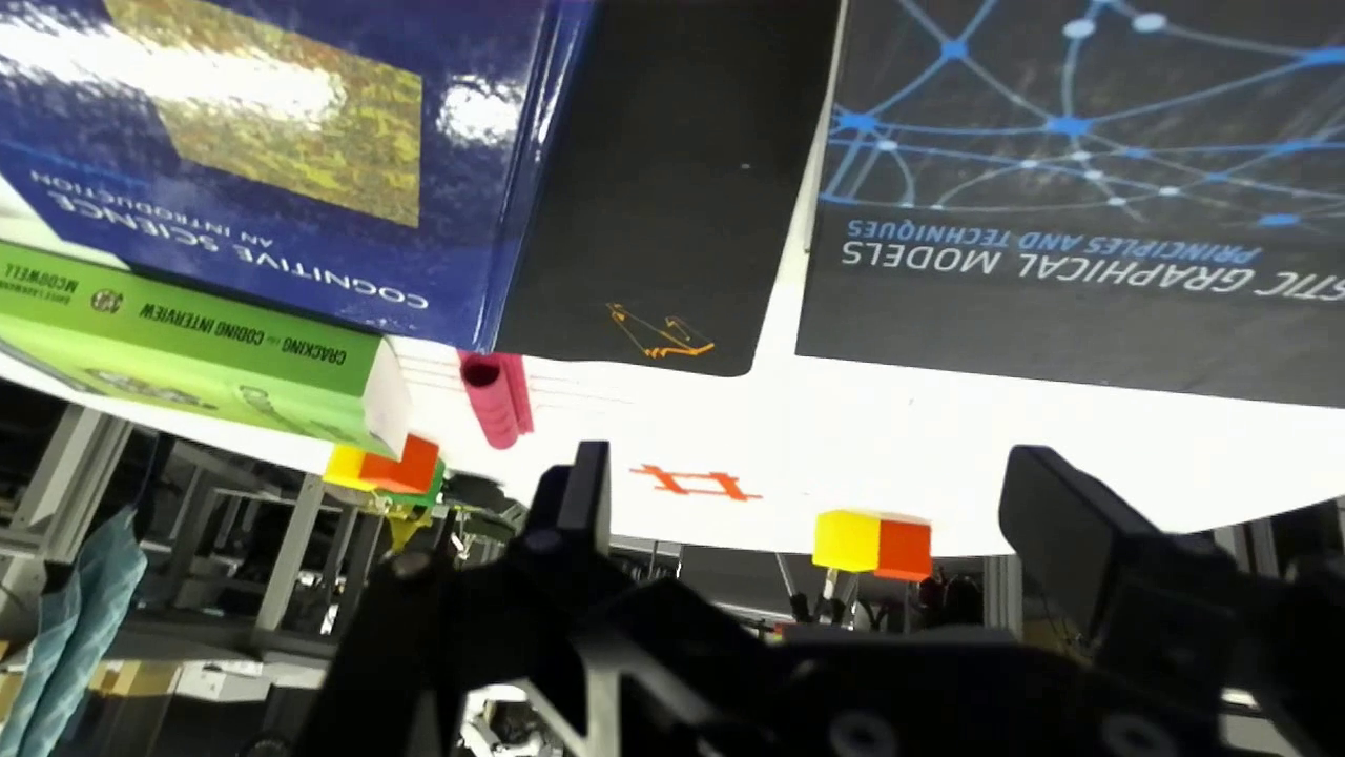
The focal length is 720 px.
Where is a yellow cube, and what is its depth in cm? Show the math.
Pixel: (846, 540)
Endpoints: (814, 538), (878, 544)
Size in the image = sqrt((878 - 814)^2 + (544 - 538)^2) = 64 px
Actual size: about 6.3 cm
Distance from the camera = focal length * actual size / size in the image = 720 * 6.3 / 64 = 70.9 cm
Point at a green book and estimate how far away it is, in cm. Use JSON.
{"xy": [214, 353], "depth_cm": 43.3}
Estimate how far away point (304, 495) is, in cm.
297.8
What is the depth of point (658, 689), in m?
0.085
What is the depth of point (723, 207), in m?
0.275
